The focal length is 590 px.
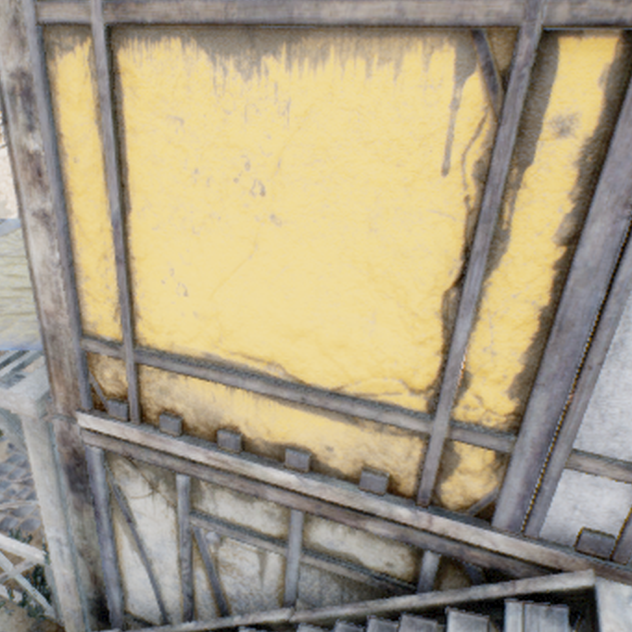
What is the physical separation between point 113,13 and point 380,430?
237cm

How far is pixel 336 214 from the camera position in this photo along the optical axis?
2755 mm

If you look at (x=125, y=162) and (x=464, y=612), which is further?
(x=464, y=612)

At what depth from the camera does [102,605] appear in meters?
4.58

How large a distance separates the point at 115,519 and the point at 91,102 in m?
2.86

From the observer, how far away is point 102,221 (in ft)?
10.2

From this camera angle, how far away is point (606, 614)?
2811 mm

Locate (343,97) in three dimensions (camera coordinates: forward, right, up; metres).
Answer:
(2.55, 0.09, 0.89)

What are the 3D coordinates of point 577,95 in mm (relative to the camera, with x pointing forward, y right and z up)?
(2349, 893, 769)

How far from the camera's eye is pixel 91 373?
3604 millimetres

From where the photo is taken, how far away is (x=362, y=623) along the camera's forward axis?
3516 mm

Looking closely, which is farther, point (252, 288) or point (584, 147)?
point (252, 288)

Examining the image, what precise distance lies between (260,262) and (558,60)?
1.43 meters

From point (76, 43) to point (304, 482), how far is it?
101 inches

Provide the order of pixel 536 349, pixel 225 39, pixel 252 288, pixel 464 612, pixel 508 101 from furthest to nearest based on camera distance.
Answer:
1. pixel 464 612
2. pixel 252 288
3. pixel 536 349
4. pixel 225 39
5. pixel 508 101

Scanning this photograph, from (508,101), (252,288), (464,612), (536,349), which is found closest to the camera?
(508,101)

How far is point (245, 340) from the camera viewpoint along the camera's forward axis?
3.17m

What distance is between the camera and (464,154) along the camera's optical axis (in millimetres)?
2521

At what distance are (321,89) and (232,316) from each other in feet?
3.89

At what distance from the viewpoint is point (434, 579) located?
3436 millimetres

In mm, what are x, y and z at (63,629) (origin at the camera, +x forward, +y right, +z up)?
(5443, -2543, -3164)

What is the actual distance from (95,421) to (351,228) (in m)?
2.14

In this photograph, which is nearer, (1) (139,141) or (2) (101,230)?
(1) (139,141)
